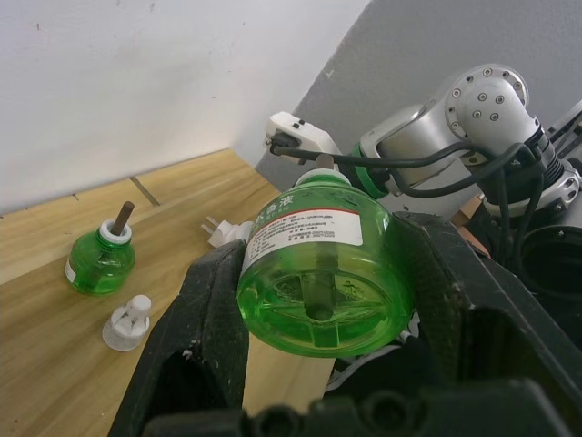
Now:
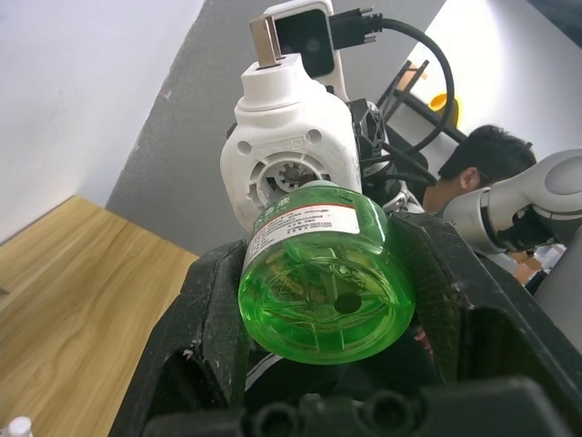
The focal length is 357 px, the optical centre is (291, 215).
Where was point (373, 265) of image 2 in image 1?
moved
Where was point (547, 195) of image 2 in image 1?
out of view
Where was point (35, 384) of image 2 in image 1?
[160, 285]
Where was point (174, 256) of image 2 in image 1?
hidden
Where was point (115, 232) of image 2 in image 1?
[256, 187]
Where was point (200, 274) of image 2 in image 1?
on the gripper
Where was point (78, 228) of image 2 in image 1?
[226, 173]
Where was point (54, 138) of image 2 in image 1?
[227, 74]
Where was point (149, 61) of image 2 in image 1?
[322, 28]
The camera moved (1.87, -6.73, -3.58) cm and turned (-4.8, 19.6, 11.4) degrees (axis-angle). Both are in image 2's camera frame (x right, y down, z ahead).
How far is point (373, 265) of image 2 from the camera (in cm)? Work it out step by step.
Same point in image 1: it moved, so can't triangulate
Depth ≈ 8.3 cm
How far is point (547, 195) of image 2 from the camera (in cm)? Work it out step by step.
Same point in image 1: out of view, so can't triangulate
Depth ≈ 27.7 cm
